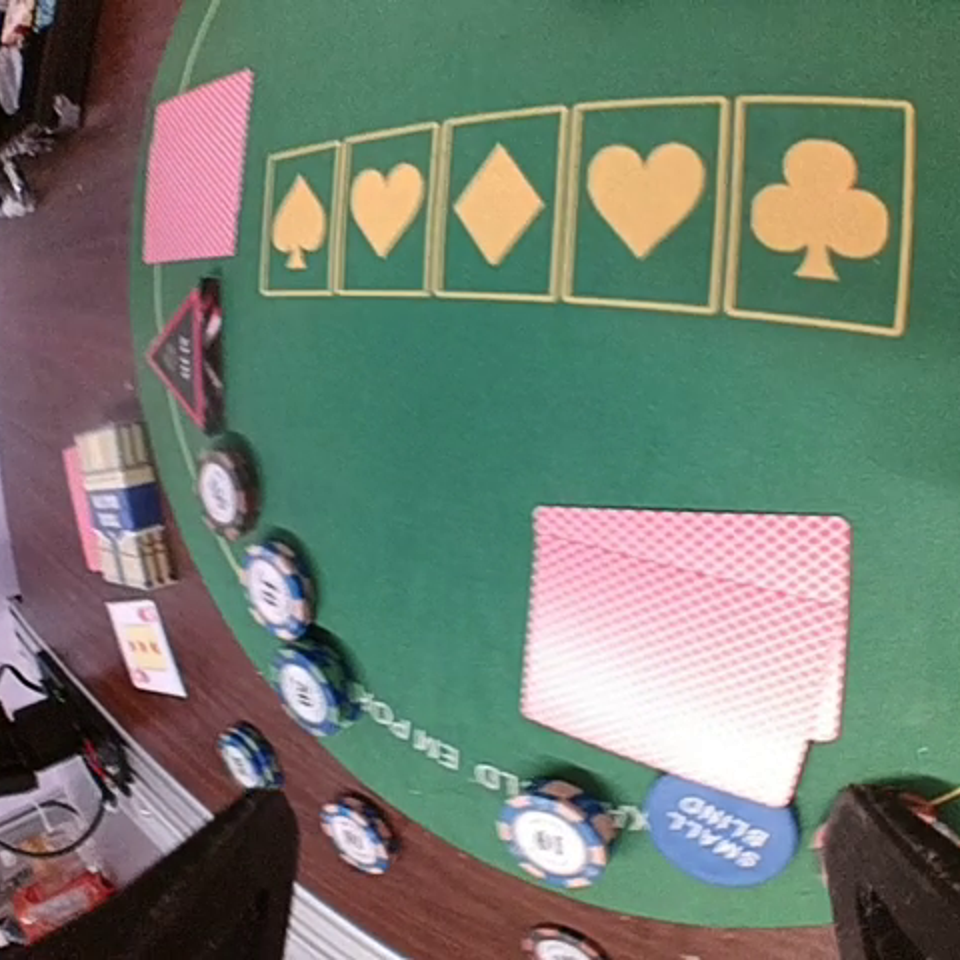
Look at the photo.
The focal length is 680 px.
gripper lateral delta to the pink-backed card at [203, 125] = 16.0cm to the left
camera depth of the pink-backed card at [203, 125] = 25.0cm
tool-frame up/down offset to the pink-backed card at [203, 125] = 13.1cm up
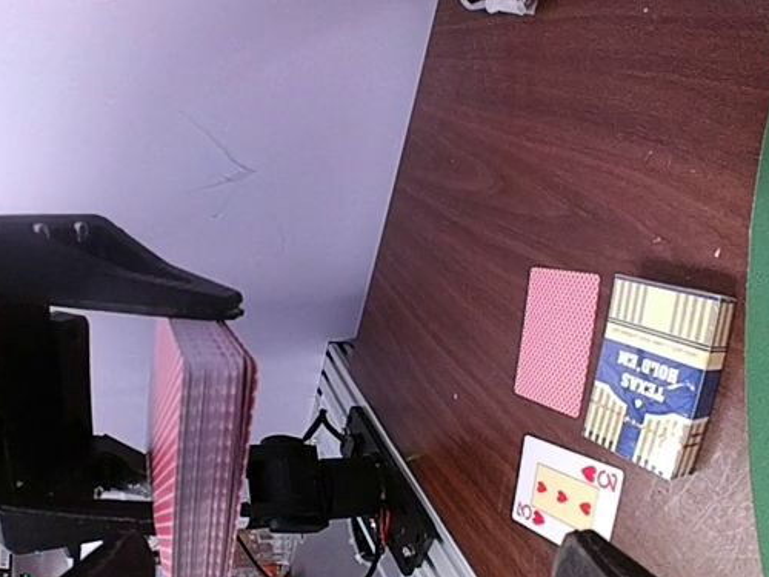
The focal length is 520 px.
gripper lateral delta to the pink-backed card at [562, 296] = 13.4cm to the right
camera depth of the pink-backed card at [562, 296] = 31.2cm
